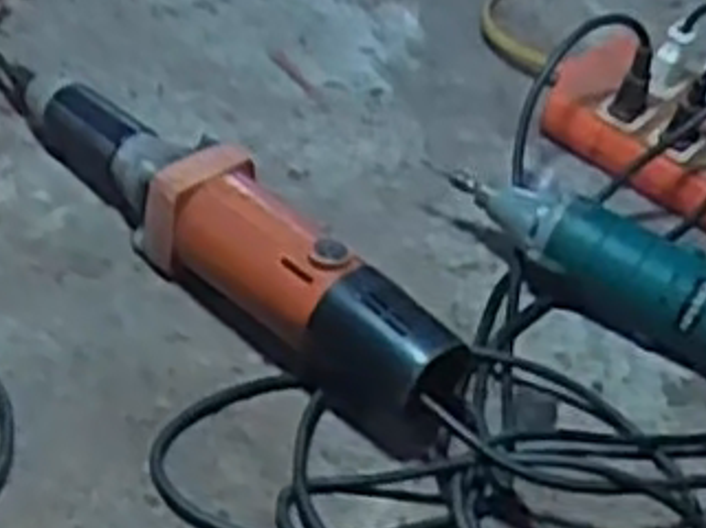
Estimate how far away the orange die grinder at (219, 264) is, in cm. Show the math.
Endpoints: (0, 53), (438, 436)
True size: about 34.5 cm
Size in pixels = sqrt((438 - 0)^2 + (436 - 53)^2) = 582 px
Focal length: about 1310 px
Distance = focal length * true size / size in pixels = 1310 * 34.5 / 582 = 77.7 cm
